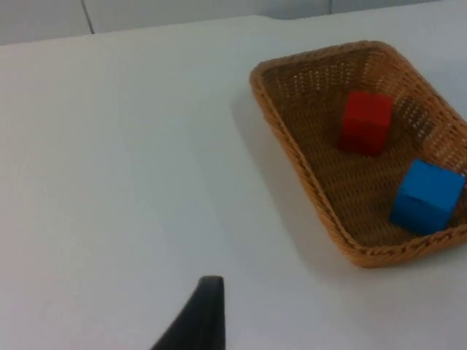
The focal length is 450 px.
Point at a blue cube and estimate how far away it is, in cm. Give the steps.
Pixel: (430, 189)
Edges: (413, 231), (439, 168)
Apparent size = √((439 - 413)² + (231 - 168)²) = 68 px
Physical size ≈ 6.6 cm
Depth = focal length · physical size / apparent size = 450 · 6.6 / 68 = 43.7 cm
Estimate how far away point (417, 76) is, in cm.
52.6
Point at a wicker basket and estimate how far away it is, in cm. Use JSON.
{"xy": [300, 90], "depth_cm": 57.2}
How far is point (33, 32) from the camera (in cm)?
69.6
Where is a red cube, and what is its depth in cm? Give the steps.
Pixel: (367, 114)
Edges: (360, 153), (372, 93)
Apparent size = √((372 - 360)² + (153 - 93)²) = 61 px
Physical size ≈ 6.9 cm
Depth = focal length · physical size / apparent size = 450 · 6.9 / 61 = 50.9 cm
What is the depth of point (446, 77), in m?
0.627
